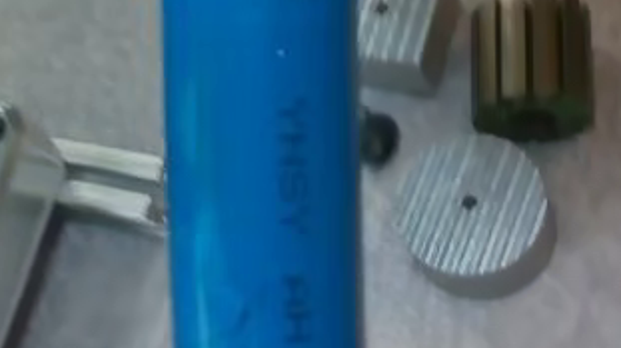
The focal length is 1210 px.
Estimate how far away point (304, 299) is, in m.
0.082
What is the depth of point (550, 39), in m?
0.393
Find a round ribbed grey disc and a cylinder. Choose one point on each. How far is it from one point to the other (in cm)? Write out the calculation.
Round ribbed grey disc: at (472, 221), depth ≈ 38.5 cm
Cylinder: at (260, 45), depth ≈ 8.2 cm
Difference in the image plane ≈ 8.4 cm
Depth difference = 38.5 - 8.2 = 30.3 cm
Distance = sqrt(difference in the image plane^2 + depth difference^2) = sqrt(8.4^2 + 30.3^2) = 31.4 cm
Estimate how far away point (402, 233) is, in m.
0.402
